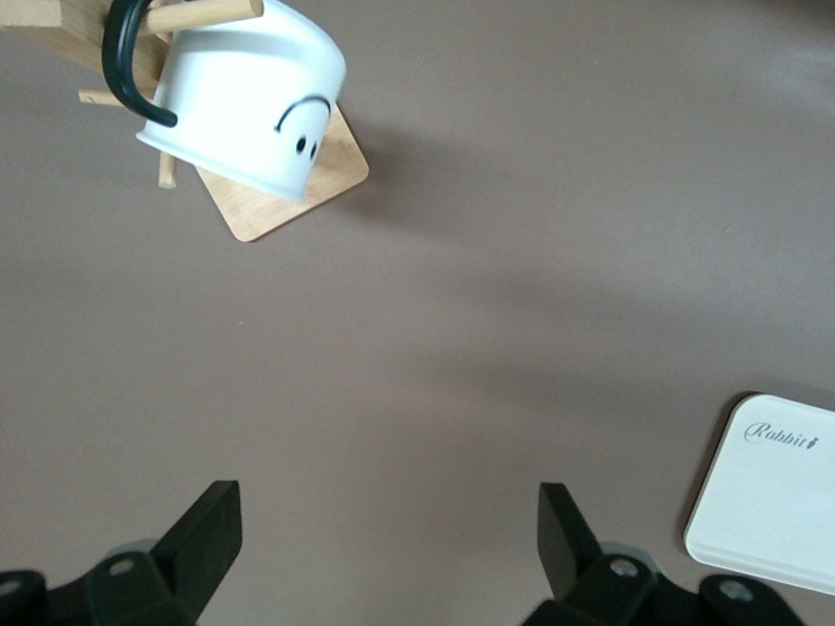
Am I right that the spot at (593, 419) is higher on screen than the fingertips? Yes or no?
Yes
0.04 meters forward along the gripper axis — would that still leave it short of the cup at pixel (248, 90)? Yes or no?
Yes
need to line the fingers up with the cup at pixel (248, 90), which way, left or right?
Left
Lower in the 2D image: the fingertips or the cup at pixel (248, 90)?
The fingertips
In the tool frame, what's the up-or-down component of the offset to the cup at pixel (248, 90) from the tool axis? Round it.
0.16 meters up
